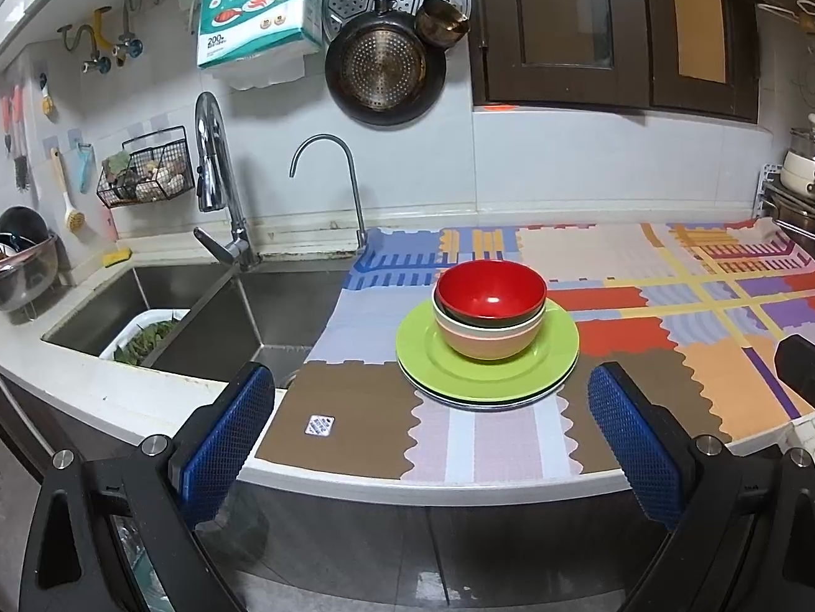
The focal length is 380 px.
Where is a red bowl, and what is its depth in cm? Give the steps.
Location: (478, 292)
Edges: (435, 292), (545, 292)
Size in pixels = 545 − 435 = 110 px
Actual size ≈ 11.7 cm
Depth = focal length × actual size / size in pixels = 380 × 11.7 / 110 = 40.4 cm
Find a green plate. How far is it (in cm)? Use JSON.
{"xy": [454, 376], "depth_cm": 38.5}
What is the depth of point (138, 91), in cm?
65.2
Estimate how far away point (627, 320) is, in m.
0.46
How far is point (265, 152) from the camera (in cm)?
72.0
